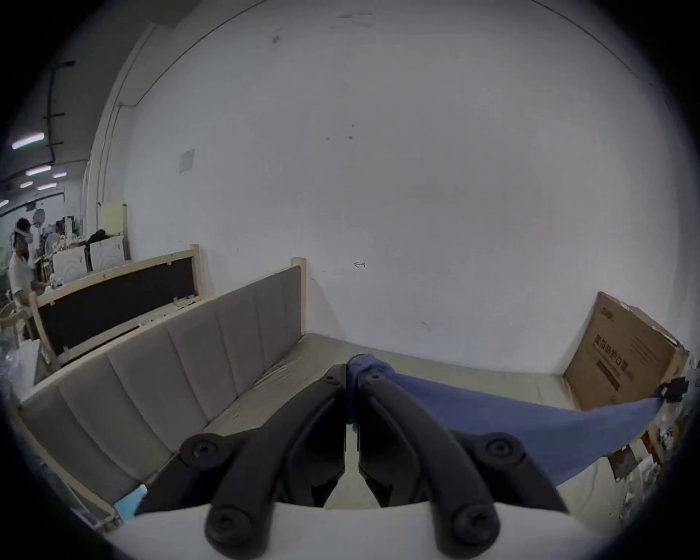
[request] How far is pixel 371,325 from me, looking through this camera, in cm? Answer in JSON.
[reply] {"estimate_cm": 95.0}
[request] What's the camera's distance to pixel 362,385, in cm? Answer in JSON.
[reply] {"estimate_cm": 8.8}
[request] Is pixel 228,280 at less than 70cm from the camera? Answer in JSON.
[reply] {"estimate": false}
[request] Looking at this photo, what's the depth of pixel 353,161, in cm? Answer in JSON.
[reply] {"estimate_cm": 77.5}
